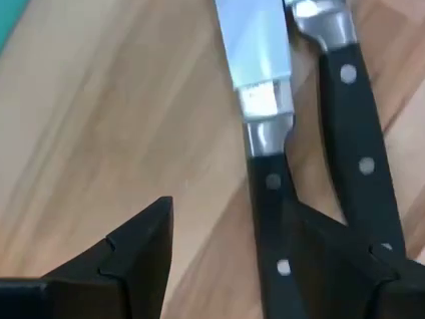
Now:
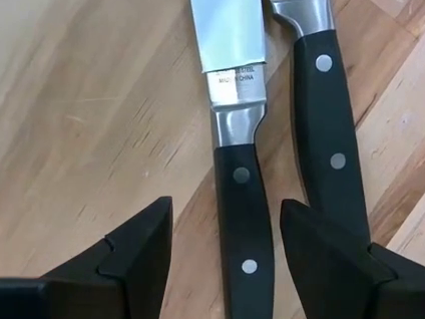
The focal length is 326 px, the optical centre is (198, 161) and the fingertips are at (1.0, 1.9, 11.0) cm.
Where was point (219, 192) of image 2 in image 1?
[252, 197]
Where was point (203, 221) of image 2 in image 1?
[241, 226]
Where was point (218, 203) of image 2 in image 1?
[252, 208]
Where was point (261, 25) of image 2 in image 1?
[286, 42]
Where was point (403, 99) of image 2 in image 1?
out of view
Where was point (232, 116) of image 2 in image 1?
[262, 128]
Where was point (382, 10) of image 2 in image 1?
[407, 17]
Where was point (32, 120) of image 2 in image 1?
[85, 139]
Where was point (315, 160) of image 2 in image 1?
[343, 165]
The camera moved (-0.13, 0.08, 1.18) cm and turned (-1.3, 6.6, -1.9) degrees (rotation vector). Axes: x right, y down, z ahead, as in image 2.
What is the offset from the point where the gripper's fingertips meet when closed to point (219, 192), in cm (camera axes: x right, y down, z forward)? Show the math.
In image 1: (252, 197)
Lens distortion: small
With the camera's turn undone = (252, 197) rotated by (1.3, -6.6, 1.9) degrees = (213, 190)
Shift in x = 213 - 219 = -6 px, too small to triangulate
Depth: about 12.2 cm
Right of the camera = (x - centre x) * depth / focal length = (219 - 198) * 12.2 / 326 = 0.8 cm
Down from the camera = (y - centre y) * depth / focal length = (192 - 161) * 12.2 / 326 = 1.2 cm
From the fingertips = (right, down, depth) - fingertips = (0.8, 1.2, 12.2) - (1.0, 1.9, 11.0) = (-0.2, -0.7, 1.2) cm
Between the fingers? maybe
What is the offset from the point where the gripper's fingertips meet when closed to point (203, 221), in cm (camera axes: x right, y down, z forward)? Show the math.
In image 1: (241, 226)
Lens distortion: small
With the camera's turn undone = (241, 226) rotated by (1.3, -6.6, 1.9) degrees = (201, 219)
Shift in x = 201 - 203 = -2 px, too small to triangulate
Depth: about 13.7 cm
Right of the camera = (x - centre x) * depth / focal length = (203 - 198) * 13.7 / 326 = 0.2 cm
Down from the camera = (y - centre y) * depth / focal length = (221 - 161) * 13.7 / 326 = 2.5 cm
From the fingertips = (right, down, depth) - fingertips = (0.2, 2.5, 13.7) - (1.0, 1.9, 11.0) = (-0.8, 0.6, 2.7) cm
Between the fingers? no
